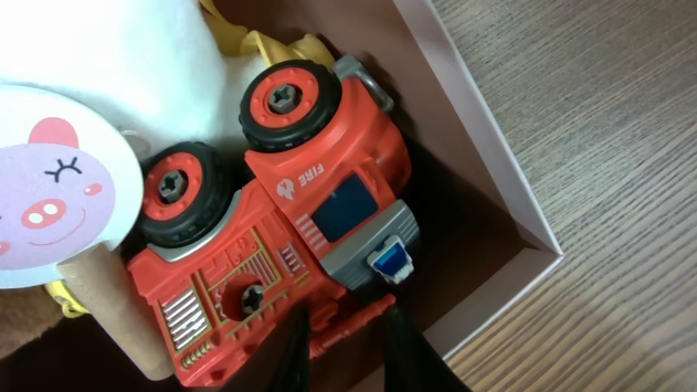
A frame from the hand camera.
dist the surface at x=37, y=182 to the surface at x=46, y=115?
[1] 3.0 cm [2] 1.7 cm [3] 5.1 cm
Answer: 2
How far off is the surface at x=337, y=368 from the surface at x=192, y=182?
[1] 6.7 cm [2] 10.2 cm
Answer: 1
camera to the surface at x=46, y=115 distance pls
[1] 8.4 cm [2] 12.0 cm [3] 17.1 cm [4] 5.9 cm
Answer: 1
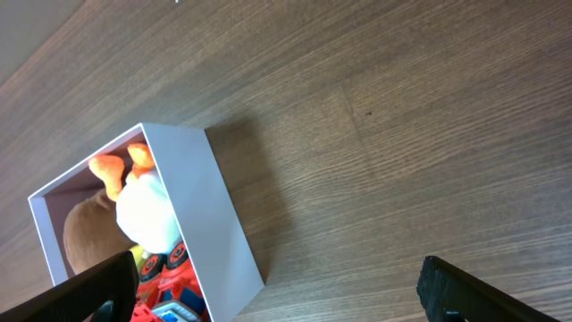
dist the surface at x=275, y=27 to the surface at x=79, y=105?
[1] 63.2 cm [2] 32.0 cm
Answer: 2
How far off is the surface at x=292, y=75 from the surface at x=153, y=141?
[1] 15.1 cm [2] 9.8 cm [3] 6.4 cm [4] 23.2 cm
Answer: 1
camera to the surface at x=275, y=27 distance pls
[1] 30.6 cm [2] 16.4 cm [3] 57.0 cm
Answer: 1
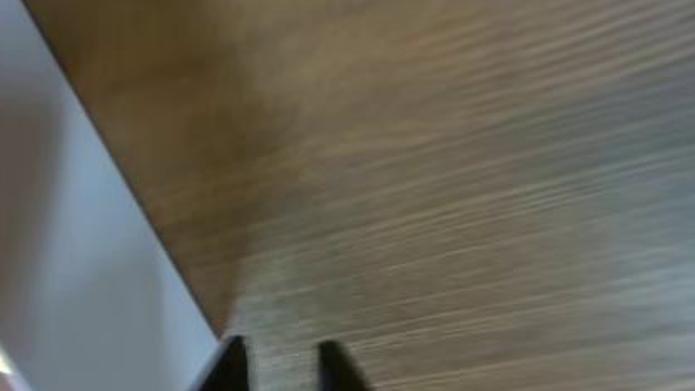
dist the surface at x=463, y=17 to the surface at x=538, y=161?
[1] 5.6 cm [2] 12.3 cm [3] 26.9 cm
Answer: 1
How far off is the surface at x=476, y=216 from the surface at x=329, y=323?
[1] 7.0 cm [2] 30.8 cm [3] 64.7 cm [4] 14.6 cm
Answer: 1
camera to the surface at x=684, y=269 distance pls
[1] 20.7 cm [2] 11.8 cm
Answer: 1
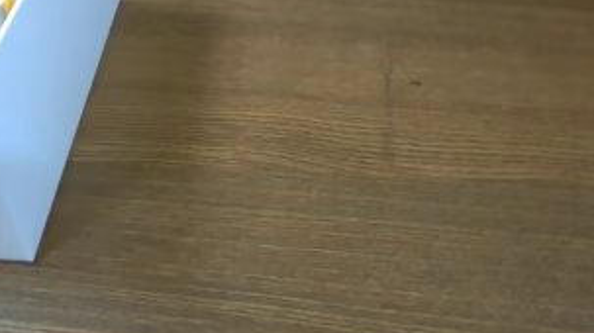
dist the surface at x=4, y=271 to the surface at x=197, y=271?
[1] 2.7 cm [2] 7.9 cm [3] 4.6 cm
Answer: 2
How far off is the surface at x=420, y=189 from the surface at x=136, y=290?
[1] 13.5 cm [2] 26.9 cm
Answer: 1
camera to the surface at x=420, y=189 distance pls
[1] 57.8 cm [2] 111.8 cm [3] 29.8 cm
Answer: 3
